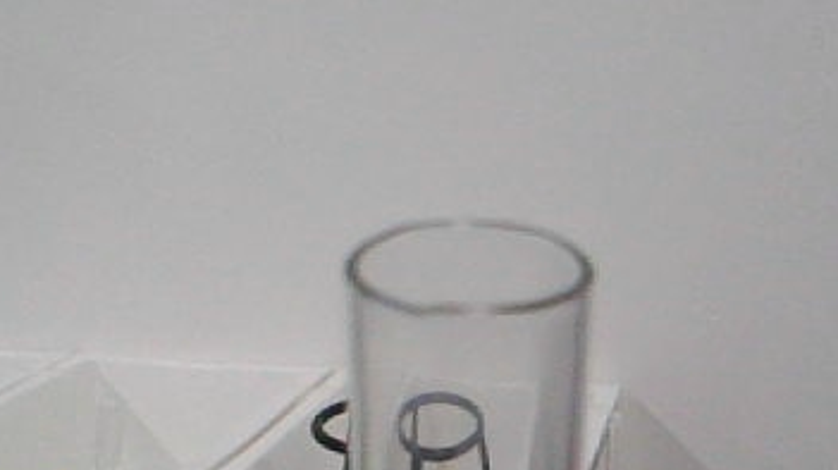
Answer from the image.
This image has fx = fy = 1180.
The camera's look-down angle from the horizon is 11°.
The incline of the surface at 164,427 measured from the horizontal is 85°.
